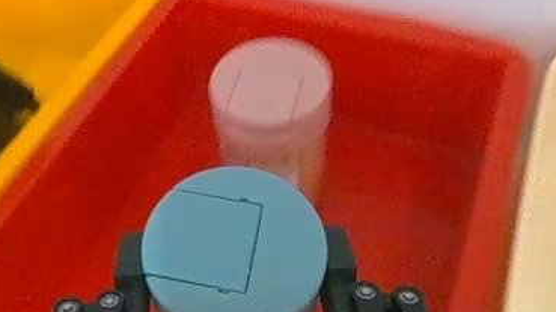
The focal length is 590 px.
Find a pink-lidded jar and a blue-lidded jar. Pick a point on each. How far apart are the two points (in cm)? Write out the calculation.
Pink-lidded jar: at (271, 101), depth ~ 23.6 cm
Blue-lidded jar: at (223, 244), depth ~ 14.1 cm
Difference in the image plane ~ 4.3 cm
Depth difference = 23.6 - 14.1 = 9.5 cm
Straight-line distance = sqrt(difference in the image plane**2 + depth difference**2) = sqrt(4.3**2 + 9.5**2) = 10.4 cm
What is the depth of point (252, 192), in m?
0.148
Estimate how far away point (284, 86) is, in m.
0.241
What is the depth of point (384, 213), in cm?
28.4
